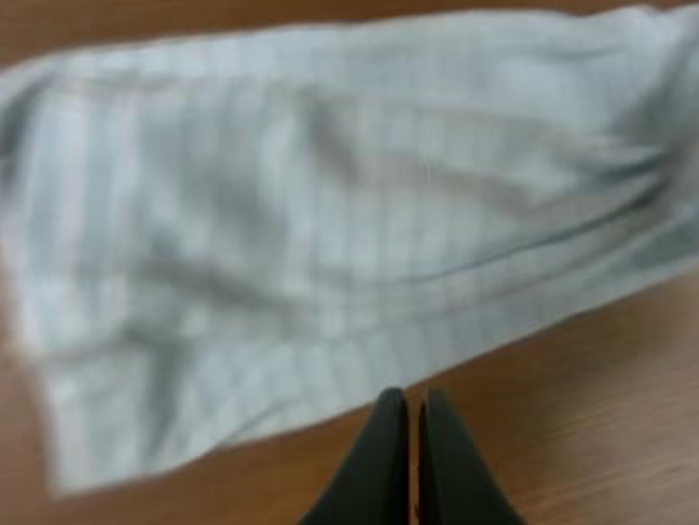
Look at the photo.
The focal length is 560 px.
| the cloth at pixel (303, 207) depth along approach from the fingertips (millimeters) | 90 |
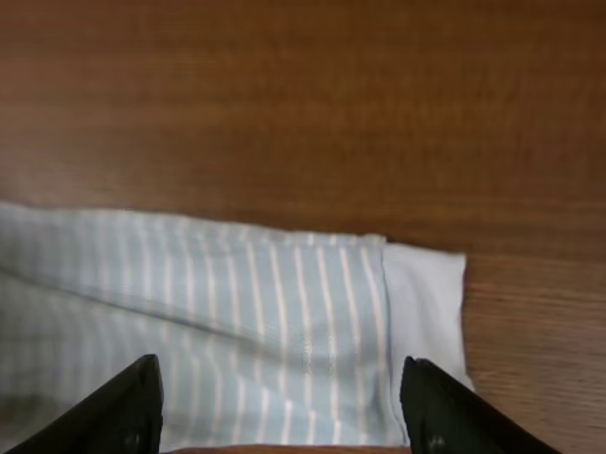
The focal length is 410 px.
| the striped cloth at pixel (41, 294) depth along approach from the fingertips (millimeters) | 80 |
